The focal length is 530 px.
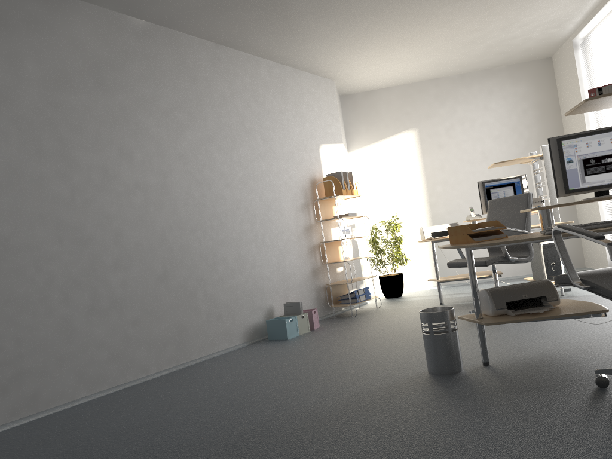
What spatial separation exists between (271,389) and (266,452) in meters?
1.02

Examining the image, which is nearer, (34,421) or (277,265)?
(34,421)

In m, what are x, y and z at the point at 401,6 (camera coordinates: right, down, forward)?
(0.91, -2.13, 5.05)

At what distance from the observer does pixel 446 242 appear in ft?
24.9

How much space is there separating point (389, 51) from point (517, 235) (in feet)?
11.9

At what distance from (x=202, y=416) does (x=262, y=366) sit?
3.69ft

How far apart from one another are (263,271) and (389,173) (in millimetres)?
3102

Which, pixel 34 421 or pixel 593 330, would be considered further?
pixel 593 330

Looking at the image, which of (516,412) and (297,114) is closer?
(516,412)

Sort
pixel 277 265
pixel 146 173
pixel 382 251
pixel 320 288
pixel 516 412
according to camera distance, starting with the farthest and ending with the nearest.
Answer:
pixel 382 251 → pixel 320 288 → pixel 277 265 → pixel 146 173 → pixel 516 412

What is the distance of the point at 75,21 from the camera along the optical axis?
4.05 metres

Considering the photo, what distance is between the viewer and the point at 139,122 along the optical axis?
441 cm

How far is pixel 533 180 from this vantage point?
6113mm

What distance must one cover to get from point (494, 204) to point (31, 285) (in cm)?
391

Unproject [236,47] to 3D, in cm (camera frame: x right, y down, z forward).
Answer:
(-72, -188, 547)

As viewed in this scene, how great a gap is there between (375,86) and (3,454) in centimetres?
635

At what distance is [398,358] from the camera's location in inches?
144

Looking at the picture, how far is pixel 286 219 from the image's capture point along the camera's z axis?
19.1 feet

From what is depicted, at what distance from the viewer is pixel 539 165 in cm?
741

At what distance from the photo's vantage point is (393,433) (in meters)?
2.29

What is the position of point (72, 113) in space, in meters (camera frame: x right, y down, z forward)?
(-1.73, -0.86, 3.92)

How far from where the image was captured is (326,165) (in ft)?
21.8

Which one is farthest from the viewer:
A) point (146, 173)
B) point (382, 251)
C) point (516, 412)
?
point (382, 251)
